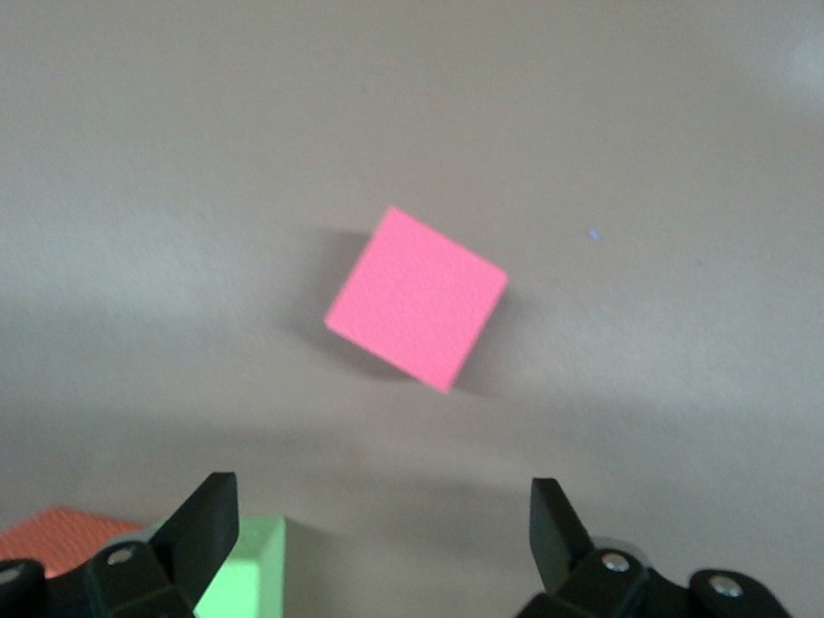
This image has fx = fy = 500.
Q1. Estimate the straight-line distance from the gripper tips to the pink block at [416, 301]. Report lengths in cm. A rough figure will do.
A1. 8 centimeters

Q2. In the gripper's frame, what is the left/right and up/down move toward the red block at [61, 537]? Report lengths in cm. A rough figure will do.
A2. left by 15 centimeters / down by 5 centimeters

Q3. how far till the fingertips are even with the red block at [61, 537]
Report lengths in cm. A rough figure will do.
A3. 6 centimeters

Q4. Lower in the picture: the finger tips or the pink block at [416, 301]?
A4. the finger tips

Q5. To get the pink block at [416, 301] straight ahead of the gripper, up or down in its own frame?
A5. up

